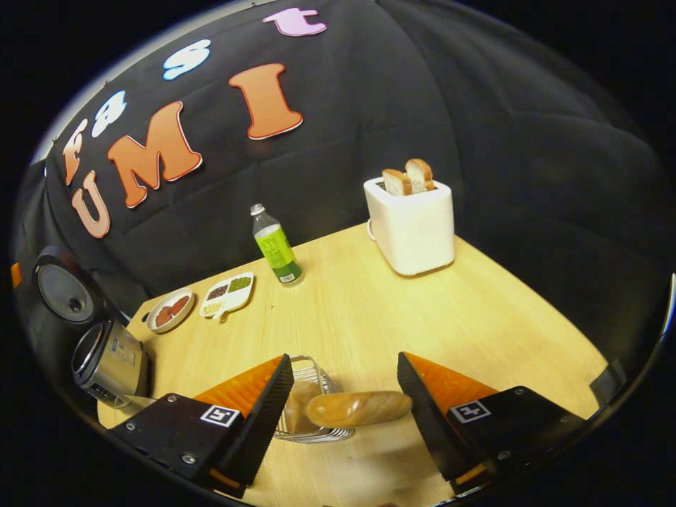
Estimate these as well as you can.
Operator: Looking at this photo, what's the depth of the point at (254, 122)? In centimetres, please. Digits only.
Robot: 52.0
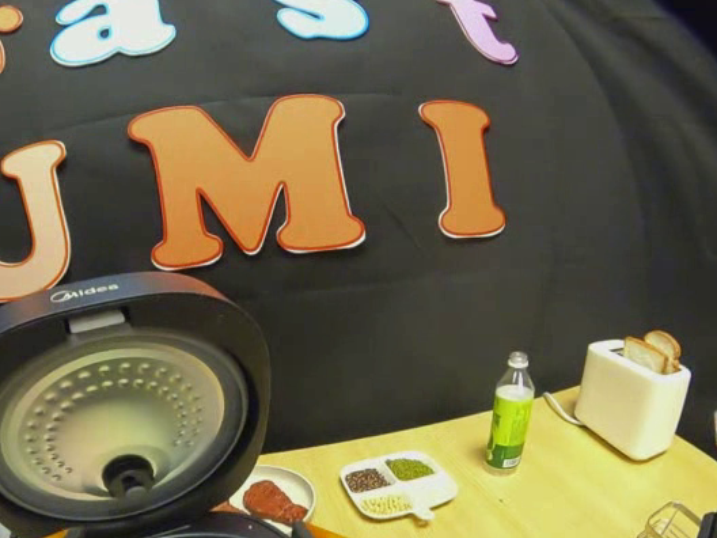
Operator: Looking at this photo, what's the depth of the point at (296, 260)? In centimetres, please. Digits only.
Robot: 74.1
